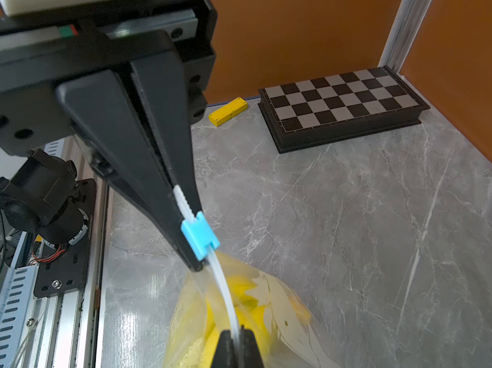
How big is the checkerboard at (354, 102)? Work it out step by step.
True size ≈ 32.2 cm
Opposite edges: (266, 121), (412, 91)
Size in the image = √((412 - 266)² + (121 - 91)²) = 149 px
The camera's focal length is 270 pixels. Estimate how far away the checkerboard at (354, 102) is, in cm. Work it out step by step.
Distance from the camera = focal length × true size / size in the image = 270 × 32.2 / 149 = 58.3 cm
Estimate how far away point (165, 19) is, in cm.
11.5
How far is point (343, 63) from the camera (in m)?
0.694
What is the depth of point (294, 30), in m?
0.605
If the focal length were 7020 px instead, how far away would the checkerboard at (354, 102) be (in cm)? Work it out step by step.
Distance from the camera = focal length × true size / size in the image = 7020 × 32.2 / 149 = 1517.1 cm
